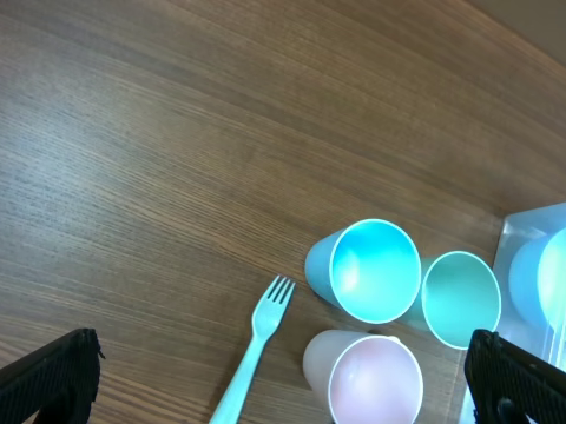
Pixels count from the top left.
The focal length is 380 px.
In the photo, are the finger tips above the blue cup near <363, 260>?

no

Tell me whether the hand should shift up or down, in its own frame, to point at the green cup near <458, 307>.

down

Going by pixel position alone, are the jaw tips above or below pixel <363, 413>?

above

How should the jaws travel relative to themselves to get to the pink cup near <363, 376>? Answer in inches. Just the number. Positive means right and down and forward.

(2.4, 6.6, 5.4)

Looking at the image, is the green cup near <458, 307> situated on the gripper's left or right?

right

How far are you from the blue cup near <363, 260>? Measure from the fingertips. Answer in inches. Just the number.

10.5

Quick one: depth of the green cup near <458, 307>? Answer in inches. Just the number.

13.1

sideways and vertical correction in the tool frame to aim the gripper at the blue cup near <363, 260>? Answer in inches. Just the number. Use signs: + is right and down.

(2.8, 4.8)

